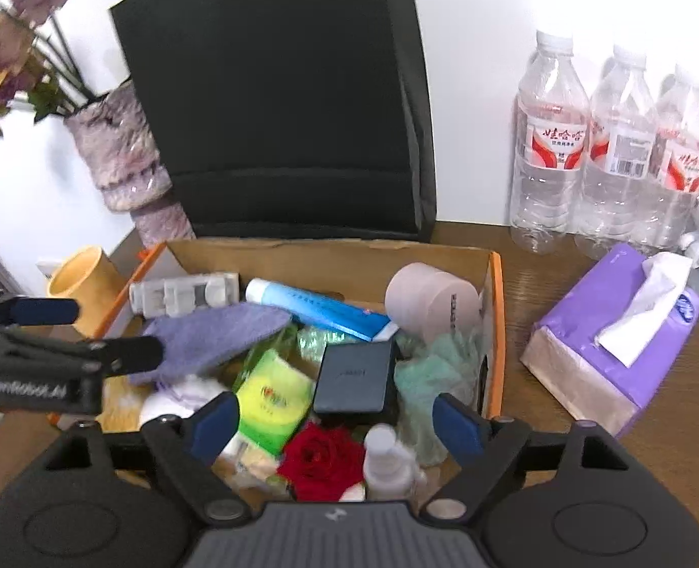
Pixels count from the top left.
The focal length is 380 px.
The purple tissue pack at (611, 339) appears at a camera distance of 0.182 m.
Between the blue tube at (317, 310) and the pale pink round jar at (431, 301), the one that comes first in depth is the pale pink round jar.
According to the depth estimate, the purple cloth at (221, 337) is 0.280 m from the camera.
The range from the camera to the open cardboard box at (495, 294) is 0.240 m.
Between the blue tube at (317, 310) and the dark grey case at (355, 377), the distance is 0.081 m.
